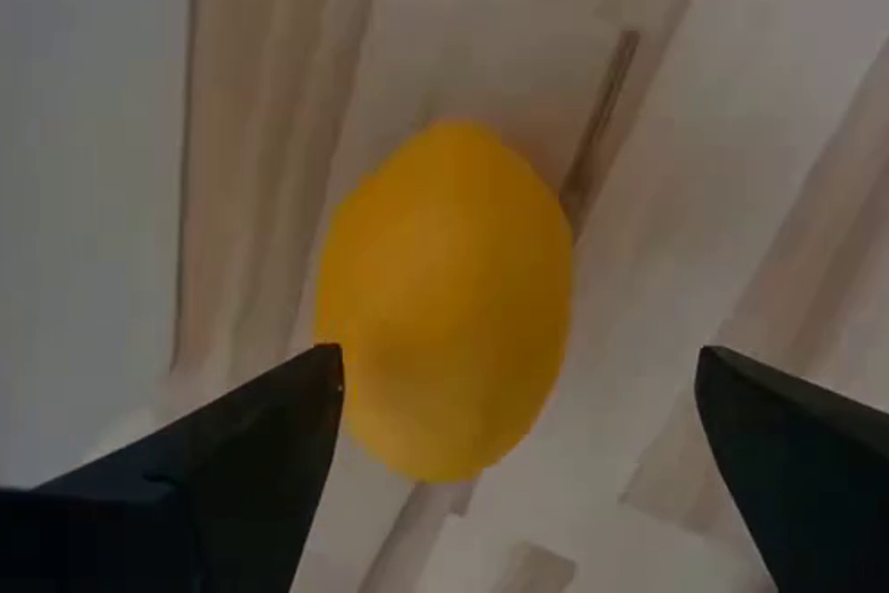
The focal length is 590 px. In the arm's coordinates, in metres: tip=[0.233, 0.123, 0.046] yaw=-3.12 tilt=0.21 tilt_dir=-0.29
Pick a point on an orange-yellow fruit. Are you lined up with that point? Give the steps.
Orange-yellow fruit: at (446, 294)
Spot straight below the gripper: (538, 345)
Error right in the picture ~ -0.018 m
Error up in the picture ~ 0.013 m
Picture right, in the arm's axes = (cos(yaw), sin(yaw)) = (cos(-3.12), sin(-3.12)) = (-1.000, -0.022)
Picture up, in the arm's axes = (-sin(yaw), cos(yaw)) = (0.022, -1.000)
Move = error right * picture right + error up * picture up = -0.018 * (-1.000, -0.022) + 0.013 * (0.022, -1.000) = (0.018, -0.013) m
Goal = tip + move = (0.233, 0.123) + (0.018, -0.013) = (0.251, 0.110) m
Length of the move = sqrt(0.018**2 + (-0.013)**2) = 0.022 m
Lined up (within 0.02 m)? 0.022 >= 0.02, so no
